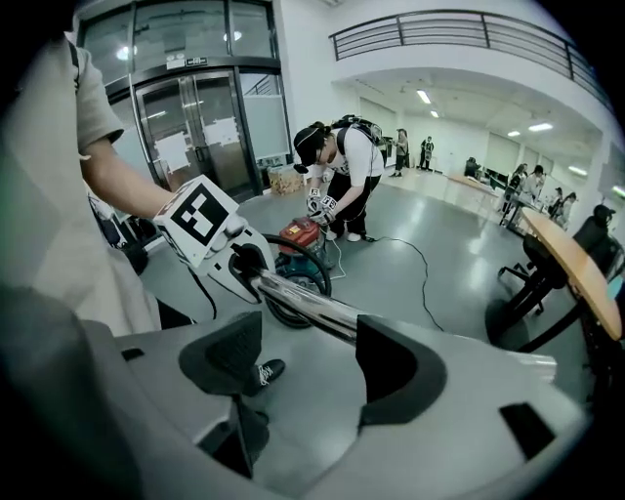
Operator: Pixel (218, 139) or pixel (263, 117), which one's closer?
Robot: pixel (218, 139)
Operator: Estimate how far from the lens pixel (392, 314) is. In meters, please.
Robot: 0.85
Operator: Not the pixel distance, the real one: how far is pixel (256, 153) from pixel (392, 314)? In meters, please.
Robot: 3.21
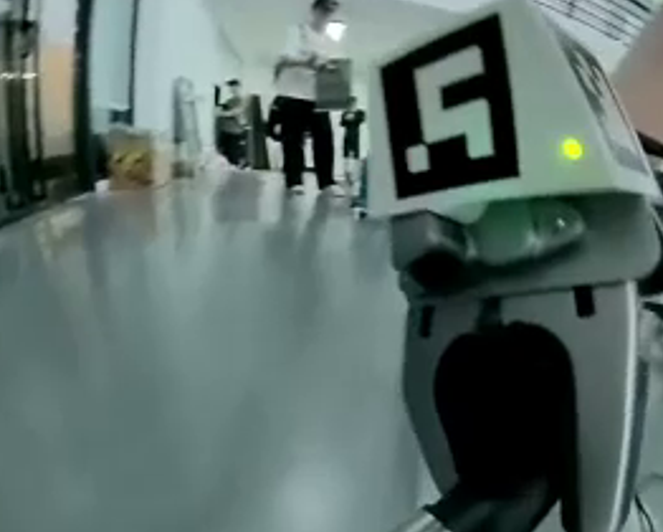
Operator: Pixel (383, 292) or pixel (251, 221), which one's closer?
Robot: pixel (383, 292)
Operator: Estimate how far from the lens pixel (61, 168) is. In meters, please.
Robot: 2.66
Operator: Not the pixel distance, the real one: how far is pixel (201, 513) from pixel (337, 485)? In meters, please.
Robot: 0.18
